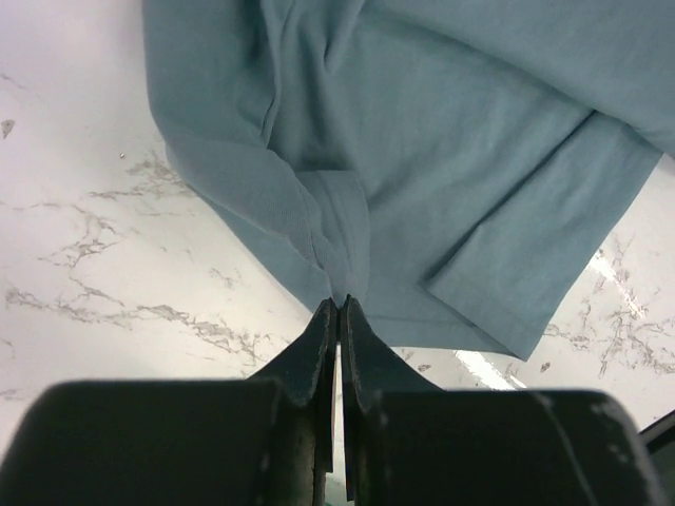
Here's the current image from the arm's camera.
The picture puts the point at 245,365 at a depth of 31.3cm.
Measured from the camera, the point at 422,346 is 32.1cm away.
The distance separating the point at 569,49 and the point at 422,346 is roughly 21.9cm.
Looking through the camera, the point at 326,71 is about 23.3cm away.
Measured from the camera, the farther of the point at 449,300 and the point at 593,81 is the point at 449,300.
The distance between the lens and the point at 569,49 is 23.6cm.
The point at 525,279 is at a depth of 30.5cm.
